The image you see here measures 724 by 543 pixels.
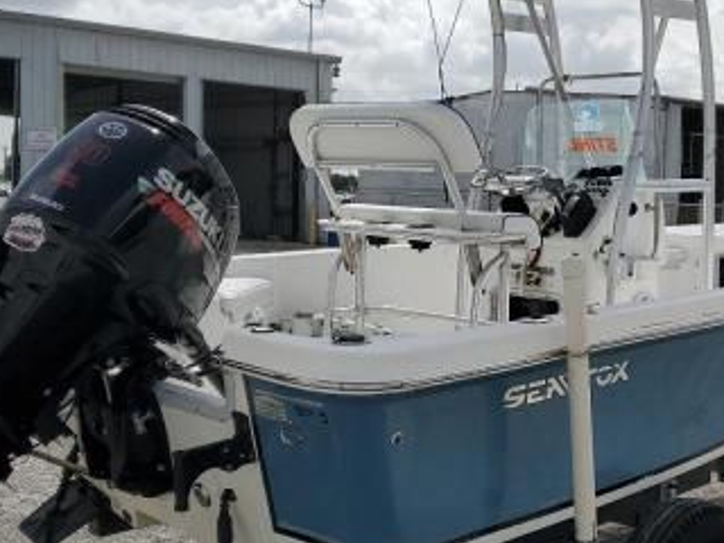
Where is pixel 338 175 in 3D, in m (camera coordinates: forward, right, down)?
(4.35, -0.09, -0.37)

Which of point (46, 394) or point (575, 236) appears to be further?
point (575, 236)

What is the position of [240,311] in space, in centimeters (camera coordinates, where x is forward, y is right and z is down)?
(420, -44, 15)

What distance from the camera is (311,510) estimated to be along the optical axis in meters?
2.88

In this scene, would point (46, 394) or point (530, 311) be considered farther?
point (530, 311)

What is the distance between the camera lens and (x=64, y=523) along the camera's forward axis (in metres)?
3.58

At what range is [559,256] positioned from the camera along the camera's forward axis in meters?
4.29

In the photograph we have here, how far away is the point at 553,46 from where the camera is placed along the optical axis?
526 cm

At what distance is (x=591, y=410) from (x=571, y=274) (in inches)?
18.8

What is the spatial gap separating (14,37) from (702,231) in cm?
2024

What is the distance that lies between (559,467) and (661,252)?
1.63 metres

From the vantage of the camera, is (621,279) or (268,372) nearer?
(268,372)

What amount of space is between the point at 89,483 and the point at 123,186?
1.04 metres

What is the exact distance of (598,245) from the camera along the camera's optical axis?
409 cm

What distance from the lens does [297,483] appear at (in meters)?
2.89

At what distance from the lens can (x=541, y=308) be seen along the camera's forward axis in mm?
4497

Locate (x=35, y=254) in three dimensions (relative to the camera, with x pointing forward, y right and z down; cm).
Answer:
(308, -87, -5)

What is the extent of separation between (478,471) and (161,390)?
0.92 m

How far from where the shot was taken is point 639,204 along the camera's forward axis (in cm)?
438

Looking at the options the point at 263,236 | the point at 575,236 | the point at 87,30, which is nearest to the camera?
the point at 575,236

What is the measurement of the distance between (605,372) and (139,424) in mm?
1318

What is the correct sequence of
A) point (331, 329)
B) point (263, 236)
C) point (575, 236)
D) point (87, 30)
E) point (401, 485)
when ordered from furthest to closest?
point (263, 236) → point (87, 30) → point (575, 236) → point (331, 329) → point (401, 485)

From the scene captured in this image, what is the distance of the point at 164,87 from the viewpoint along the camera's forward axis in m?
29.5
